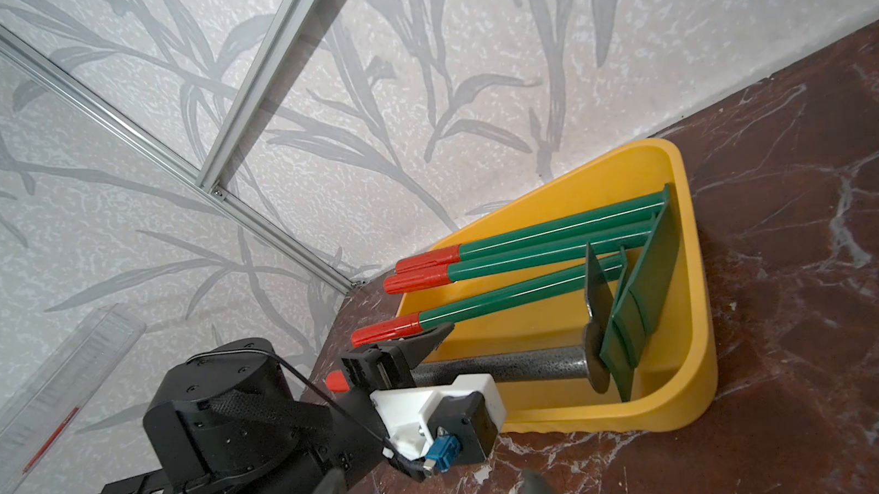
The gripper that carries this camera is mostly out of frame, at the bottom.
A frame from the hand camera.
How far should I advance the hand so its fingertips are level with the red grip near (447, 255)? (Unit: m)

0.378 m.

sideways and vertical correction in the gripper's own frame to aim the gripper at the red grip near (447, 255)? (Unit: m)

0.019 m to the right; 0.105 m down.

